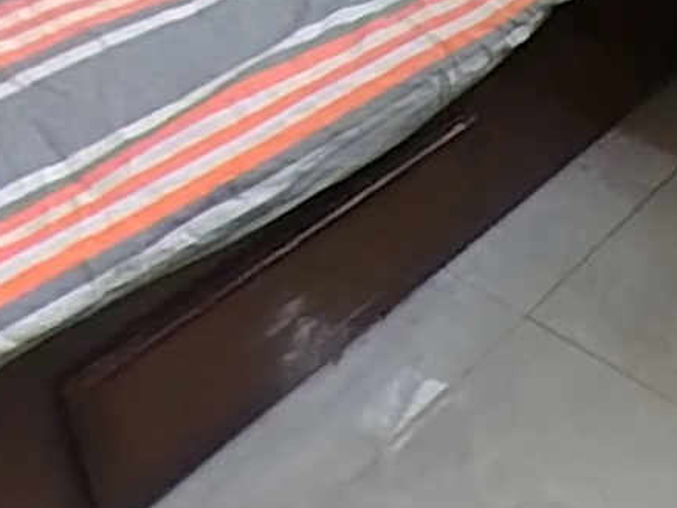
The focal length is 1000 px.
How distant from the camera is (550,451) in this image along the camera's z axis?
102.5cm

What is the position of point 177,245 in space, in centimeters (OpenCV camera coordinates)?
(-11.8, -0.7, 77.8)

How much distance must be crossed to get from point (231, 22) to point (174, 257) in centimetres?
26.7

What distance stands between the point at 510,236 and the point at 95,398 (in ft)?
1.953

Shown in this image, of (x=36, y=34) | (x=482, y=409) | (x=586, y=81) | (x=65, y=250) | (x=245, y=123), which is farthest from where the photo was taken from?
(x=586, y=81)

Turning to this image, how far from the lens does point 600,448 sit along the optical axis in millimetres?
1030

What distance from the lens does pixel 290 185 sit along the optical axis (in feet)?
2.739

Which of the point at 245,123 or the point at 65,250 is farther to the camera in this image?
the point at 245,123

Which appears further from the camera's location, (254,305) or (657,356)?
(657,356)

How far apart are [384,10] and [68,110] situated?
306 millimetres

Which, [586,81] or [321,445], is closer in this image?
[321,445]

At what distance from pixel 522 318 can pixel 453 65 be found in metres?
0.363

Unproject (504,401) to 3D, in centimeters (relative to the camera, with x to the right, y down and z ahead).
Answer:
(17.8, 15.9, 107.4)

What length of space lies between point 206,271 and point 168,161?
122 mm

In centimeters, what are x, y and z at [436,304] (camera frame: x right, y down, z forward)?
(11.5, 5.9, 118.1)

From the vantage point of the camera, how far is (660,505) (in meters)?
0.970

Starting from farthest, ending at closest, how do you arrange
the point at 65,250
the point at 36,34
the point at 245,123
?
1. the point at 36,34
2. the point at 245,123
3. the point at 65,250

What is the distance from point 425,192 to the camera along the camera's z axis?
3.491ft

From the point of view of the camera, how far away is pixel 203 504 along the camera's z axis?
102.9 cm

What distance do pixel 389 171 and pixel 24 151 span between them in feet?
1.128

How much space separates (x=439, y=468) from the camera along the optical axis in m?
1.018

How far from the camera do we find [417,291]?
119.0 cm

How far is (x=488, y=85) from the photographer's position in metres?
1.085
